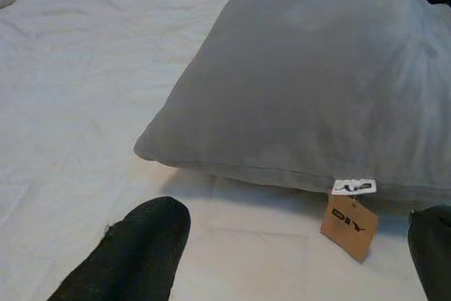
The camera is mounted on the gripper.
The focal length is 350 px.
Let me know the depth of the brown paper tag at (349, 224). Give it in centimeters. Close to 25.7 cm.
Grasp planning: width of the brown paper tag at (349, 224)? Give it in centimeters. The brown paper tag at (349, 224): about 4.0 cm.
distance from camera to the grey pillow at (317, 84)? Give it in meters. Around 0.229 m.
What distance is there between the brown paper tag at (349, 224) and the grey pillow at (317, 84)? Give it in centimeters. Looks like 10.3 cm.
